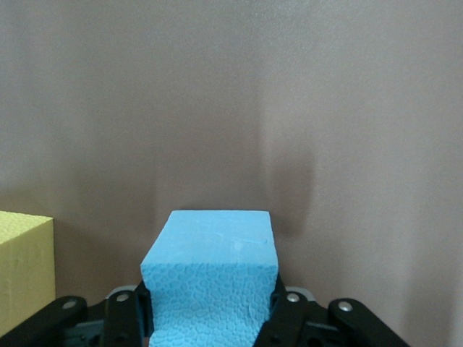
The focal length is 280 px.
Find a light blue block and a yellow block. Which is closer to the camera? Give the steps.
Light blue block: pixel (210, 267), depth: about 11.6 cm
Yellow block: pixel (26, 235), depth: about 16.2 cm
Comparison: 11.6 < 16.2
Answer: light blue block
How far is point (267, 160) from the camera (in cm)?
16.5
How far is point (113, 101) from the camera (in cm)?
16.4
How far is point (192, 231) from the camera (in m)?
0.142
